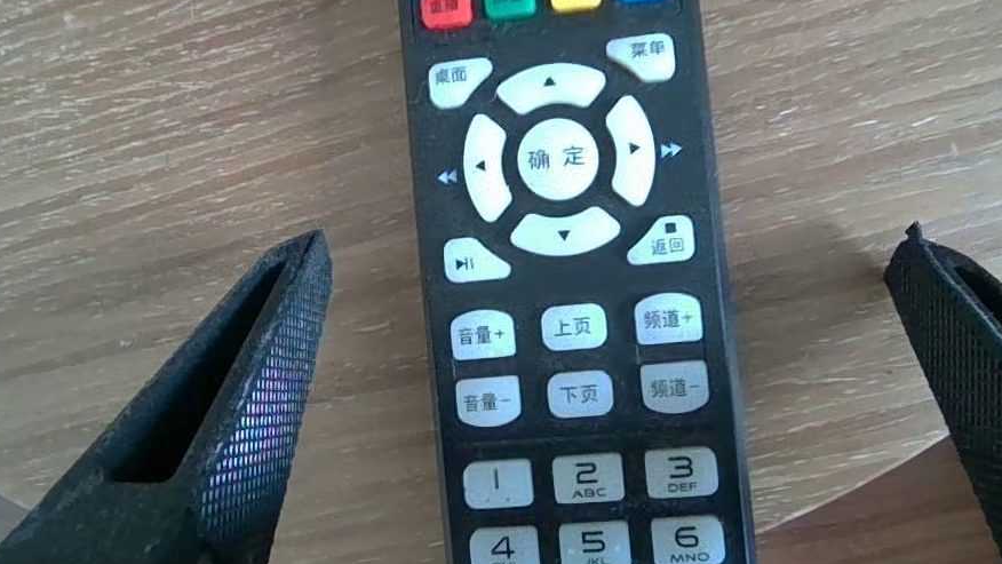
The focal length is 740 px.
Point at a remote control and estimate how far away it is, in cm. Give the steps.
Position in the image: (598, 524)
Opposite edges: (424, 287), (724, 259)
Size in pixels = sqrt((724 - 424)^2 + (287 - 259)^2) = 301 px
Real size: about 4.9 cm
Depth = focal length * real size / size in pixels = 740 * 4.9 / 301 = 12.0 cm
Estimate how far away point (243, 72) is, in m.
0.15
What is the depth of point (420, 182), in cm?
12.3
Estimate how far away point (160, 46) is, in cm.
15.2
